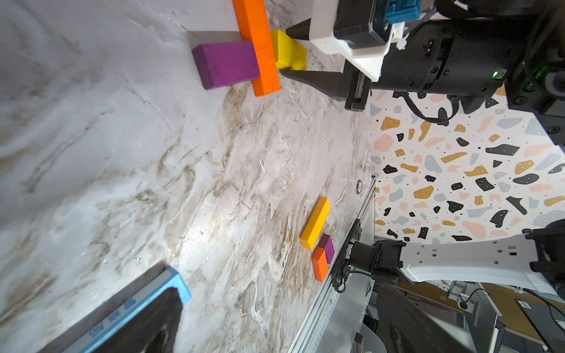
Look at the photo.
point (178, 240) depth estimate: 6.5 in.
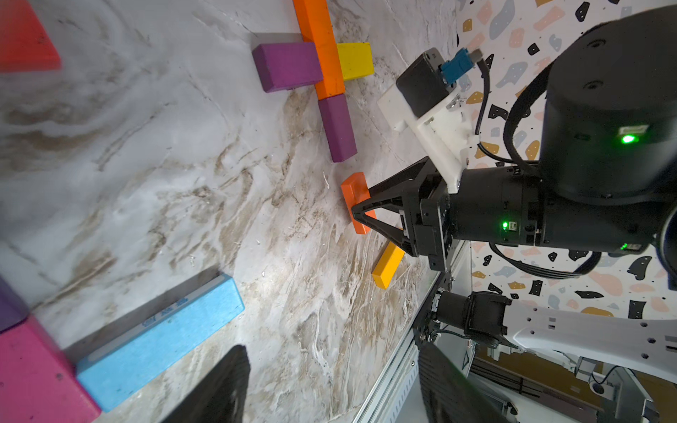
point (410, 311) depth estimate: 17.5 in.
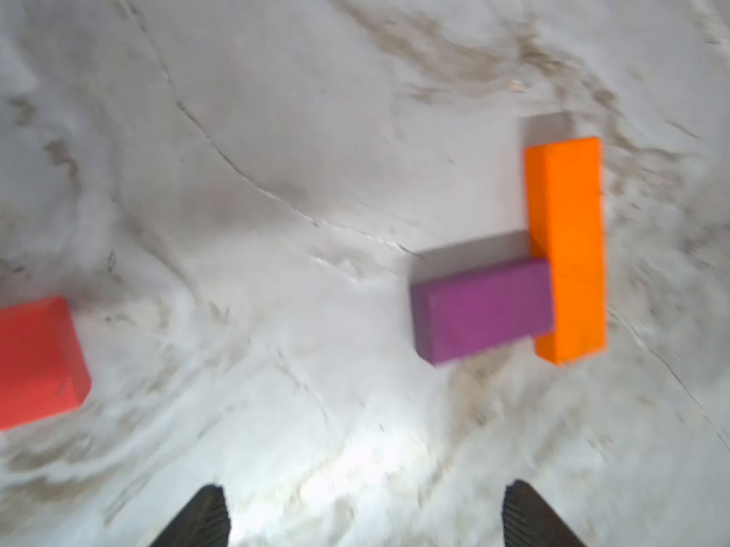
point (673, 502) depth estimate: 9.4 in.
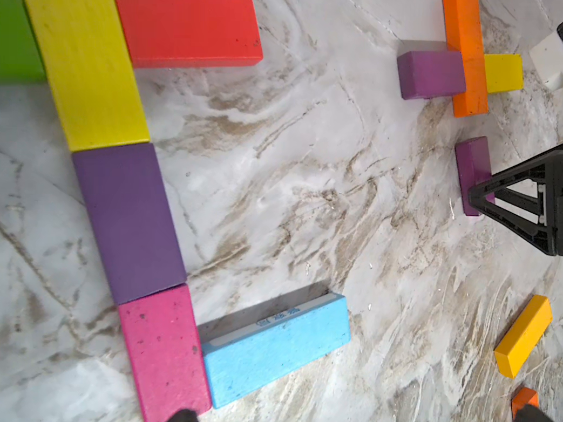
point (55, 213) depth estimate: 6.7 in.
